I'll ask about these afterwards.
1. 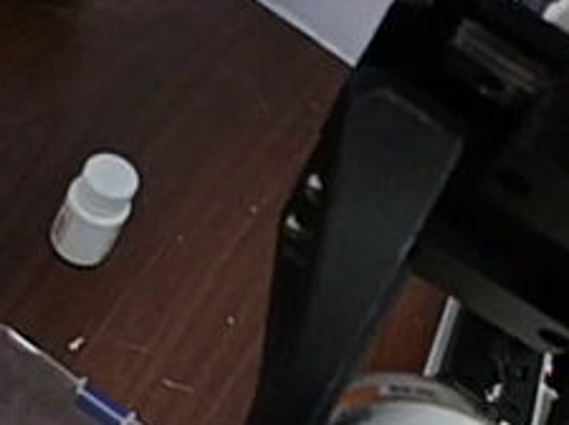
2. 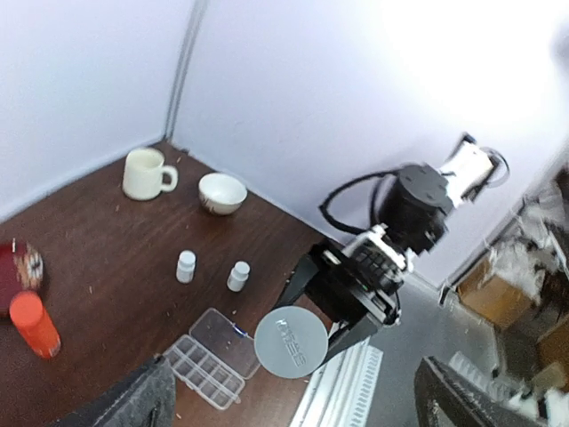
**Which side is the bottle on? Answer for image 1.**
Left.

